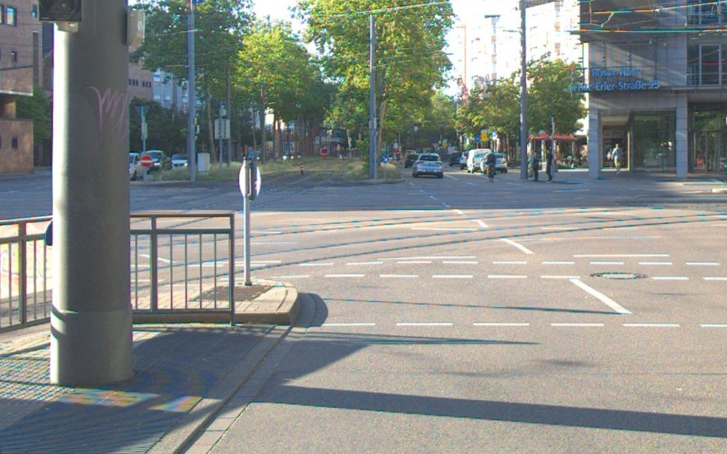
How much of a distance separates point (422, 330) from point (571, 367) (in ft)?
6.35

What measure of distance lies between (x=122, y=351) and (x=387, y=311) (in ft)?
12.1

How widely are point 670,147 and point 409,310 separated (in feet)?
200

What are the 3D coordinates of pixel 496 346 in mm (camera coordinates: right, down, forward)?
(1074, 924, 8909)

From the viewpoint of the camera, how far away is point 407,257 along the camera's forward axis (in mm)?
16702

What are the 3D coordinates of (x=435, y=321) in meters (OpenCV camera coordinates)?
(0.67, 0.84, 10.28)

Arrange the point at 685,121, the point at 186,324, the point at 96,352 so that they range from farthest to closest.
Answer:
the point at 685,121 → the point at 186,324 → the point at 96,352

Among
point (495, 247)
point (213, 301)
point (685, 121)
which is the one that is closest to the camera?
point (213, 301)

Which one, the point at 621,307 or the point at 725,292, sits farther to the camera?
the point at 725,292

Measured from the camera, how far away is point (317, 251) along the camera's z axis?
1838 cm

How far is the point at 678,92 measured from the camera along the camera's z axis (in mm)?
61092

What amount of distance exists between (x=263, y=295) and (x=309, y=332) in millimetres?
1717

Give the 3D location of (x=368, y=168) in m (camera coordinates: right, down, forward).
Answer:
(0.33, -3.39, 67.24)

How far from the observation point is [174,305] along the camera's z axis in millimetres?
10876

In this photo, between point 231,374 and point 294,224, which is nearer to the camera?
point 231,374

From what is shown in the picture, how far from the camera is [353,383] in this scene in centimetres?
774

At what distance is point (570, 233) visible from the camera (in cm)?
2125

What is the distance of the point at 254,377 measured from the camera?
26.2ft

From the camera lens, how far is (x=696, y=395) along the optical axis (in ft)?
23.3

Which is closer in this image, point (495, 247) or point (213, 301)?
point (213, 301)

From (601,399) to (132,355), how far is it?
319cm

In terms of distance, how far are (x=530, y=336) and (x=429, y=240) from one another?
1079 centimetres

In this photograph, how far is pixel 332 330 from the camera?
9.80 metres
